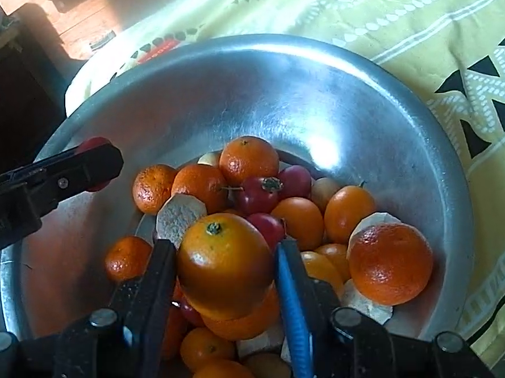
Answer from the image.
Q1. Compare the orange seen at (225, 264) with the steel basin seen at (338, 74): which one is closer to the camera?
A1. The orange is in front.

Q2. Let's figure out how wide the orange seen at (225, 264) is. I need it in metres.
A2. Approximately 0.036 metres.

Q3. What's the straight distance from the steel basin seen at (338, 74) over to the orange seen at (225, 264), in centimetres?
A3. approx 17.1 centimetres

